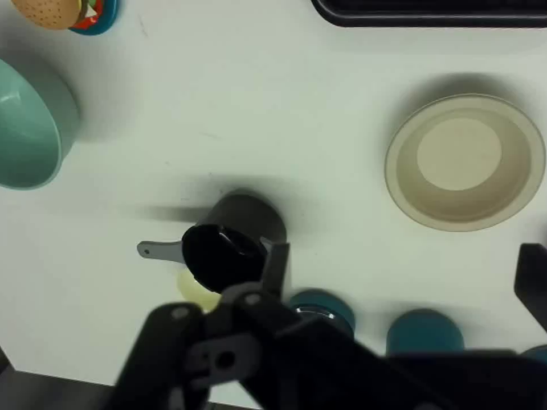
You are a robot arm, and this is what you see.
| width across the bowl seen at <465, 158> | 15.6 centimeters. |
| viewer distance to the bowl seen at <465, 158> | 45.9 centimeters. |
